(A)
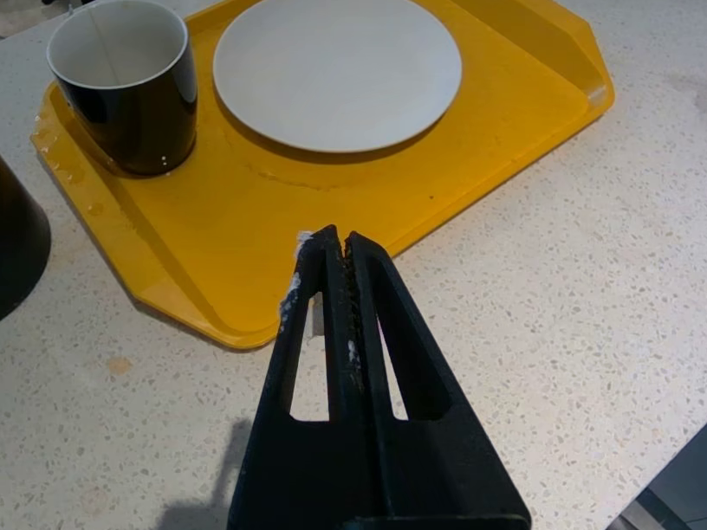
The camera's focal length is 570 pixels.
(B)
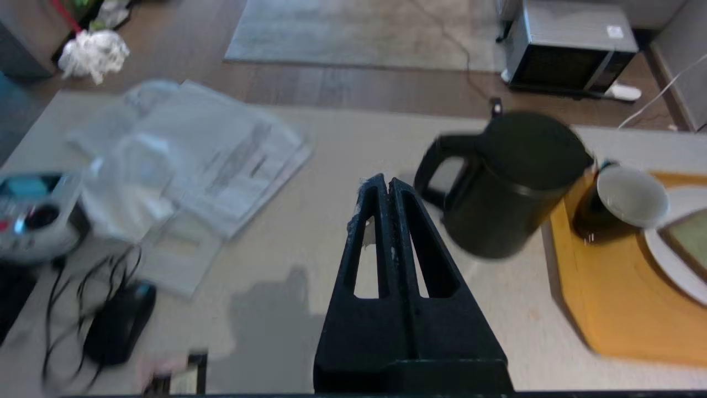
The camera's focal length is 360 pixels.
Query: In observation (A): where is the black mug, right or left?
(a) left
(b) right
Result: a
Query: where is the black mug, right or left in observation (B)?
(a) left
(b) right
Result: b
